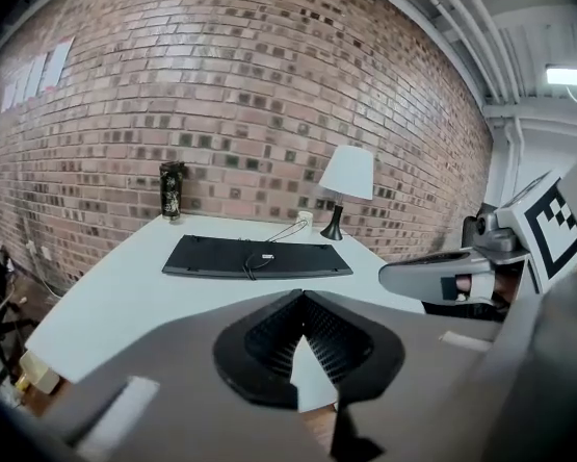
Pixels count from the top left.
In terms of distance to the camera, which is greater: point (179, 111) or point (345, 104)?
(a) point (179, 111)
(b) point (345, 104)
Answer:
b
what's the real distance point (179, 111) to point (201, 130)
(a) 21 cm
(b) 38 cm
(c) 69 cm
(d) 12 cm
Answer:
d
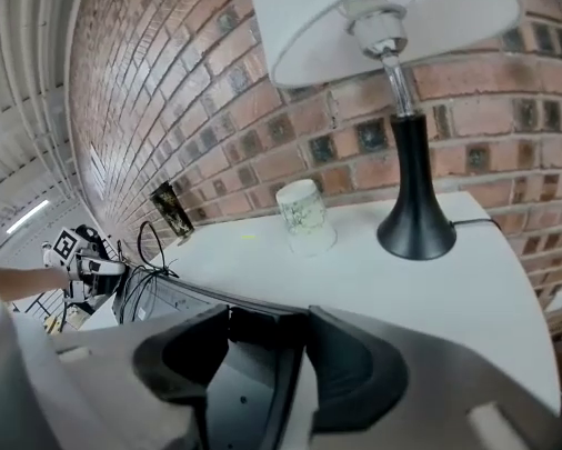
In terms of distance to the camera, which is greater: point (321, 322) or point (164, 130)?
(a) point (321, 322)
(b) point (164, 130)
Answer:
b
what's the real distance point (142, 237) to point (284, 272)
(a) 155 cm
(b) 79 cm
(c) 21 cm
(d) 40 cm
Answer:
a
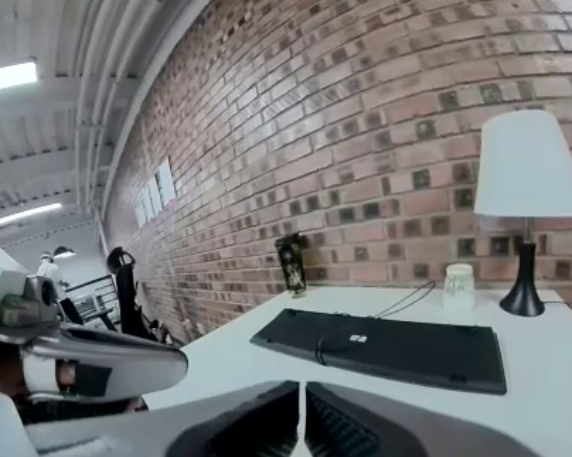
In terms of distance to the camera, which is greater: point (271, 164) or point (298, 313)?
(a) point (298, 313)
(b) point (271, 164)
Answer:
b
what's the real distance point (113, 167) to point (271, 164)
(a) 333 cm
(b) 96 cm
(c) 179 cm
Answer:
a
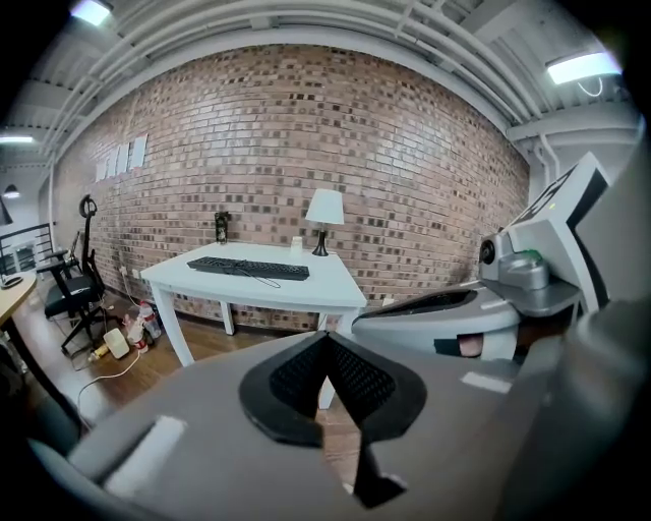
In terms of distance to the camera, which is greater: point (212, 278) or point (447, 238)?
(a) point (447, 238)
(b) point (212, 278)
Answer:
a
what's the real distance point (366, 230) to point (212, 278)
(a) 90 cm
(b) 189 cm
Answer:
a
